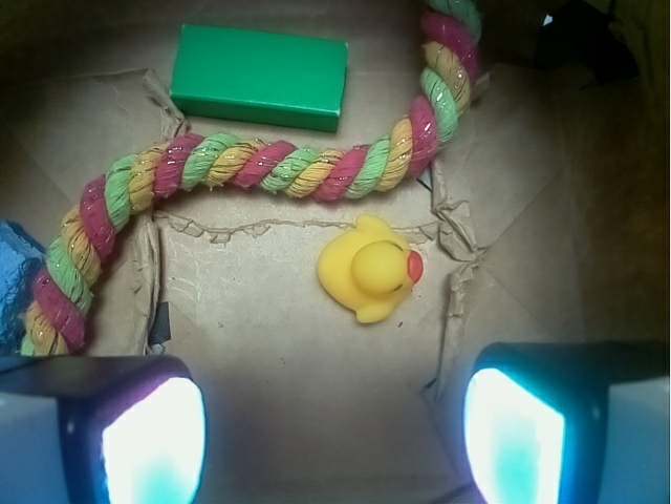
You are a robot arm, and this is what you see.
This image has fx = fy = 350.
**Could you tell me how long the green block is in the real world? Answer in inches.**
2.4

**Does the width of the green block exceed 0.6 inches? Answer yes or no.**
Yes.

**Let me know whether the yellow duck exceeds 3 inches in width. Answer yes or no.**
No.

